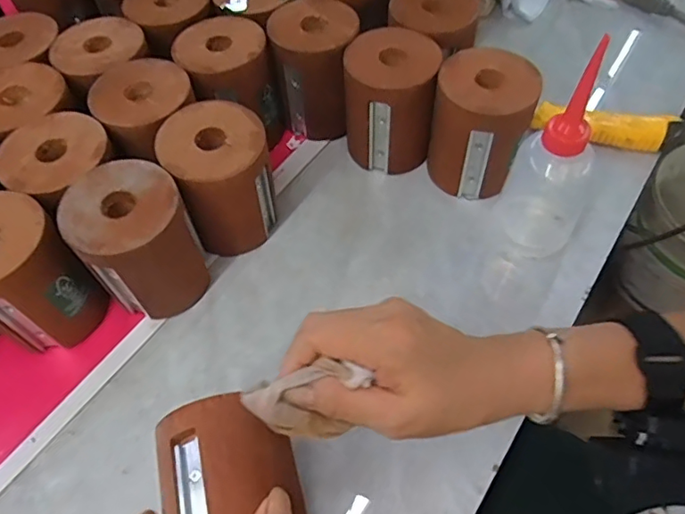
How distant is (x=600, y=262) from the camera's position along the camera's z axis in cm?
44.8

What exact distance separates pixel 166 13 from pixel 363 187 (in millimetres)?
237

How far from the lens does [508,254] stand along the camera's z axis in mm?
451

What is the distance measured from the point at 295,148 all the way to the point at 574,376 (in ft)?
1.128

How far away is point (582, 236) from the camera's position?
461 mm

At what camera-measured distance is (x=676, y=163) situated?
1.156 m

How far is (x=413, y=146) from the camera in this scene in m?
0.479

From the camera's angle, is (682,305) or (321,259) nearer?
(321,259)

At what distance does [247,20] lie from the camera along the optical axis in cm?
47.2

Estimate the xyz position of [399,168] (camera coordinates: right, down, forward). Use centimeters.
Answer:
(5.2, -8.1, 49.7)

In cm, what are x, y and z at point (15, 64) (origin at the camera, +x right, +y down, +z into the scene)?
(-27.5, -16.1, 45.5)

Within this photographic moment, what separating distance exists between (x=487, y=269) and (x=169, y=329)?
261mm

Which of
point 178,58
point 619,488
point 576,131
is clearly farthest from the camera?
point 178,58

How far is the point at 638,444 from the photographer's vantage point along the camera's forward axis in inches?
10.79

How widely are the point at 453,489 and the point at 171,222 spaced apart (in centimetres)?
25.4

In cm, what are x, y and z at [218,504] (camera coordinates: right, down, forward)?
(-6.4, 12.7, 27.9)

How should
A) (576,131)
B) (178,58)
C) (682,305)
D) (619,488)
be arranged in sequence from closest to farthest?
1. (619,488)
2. (576,131)
3. (178,58)
4. (682,305)

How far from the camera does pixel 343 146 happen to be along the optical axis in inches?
20.57

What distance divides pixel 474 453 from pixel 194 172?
0.272 meters

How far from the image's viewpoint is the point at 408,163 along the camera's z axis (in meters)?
0.494

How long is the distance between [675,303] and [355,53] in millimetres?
1058

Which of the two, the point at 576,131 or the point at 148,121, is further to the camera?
the point at 148,121

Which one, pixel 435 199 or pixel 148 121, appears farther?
pixel 435 199
